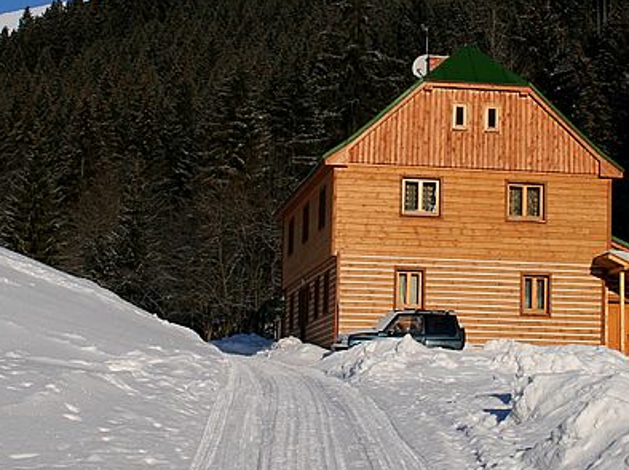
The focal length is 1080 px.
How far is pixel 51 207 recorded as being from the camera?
68.9m

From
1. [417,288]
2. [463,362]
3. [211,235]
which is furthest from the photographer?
[211,235]

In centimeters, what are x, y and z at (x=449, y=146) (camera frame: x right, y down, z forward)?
(453, -297, 3616)

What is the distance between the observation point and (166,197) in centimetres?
7567

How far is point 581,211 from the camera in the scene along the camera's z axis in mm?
36219

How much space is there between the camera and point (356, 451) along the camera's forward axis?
12871 millimetres

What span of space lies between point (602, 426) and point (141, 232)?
5515 centimetres

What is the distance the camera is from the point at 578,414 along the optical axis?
12.7 m

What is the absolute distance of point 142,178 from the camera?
2894 inches

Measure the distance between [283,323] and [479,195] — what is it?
14.6m

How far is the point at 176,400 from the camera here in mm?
17947

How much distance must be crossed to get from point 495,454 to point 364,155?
2368 centimetres

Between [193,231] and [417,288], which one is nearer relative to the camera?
[417,288]

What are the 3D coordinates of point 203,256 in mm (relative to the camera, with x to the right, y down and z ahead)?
(-6259, 1231, 61908)

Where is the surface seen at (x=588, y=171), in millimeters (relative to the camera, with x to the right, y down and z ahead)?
(9300, -2141, 36380)

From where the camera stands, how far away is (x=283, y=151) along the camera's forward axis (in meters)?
75.7

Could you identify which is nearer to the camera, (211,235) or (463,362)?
(463,362)

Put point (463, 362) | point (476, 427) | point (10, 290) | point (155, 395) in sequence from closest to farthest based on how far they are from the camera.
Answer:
point (476, 427) < point (155, 395) < point (463, 362) < point (10, 290)

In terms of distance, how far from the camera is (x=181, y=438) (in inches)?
555

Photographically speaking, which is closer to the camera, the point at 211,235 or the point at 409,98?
the point at 409,98

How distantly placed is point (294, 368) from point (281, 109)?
54.5 metres

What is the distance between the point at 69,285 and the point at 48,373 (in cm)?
1709

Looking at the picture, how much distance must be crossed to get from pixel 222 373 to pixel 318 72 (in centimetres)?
5307
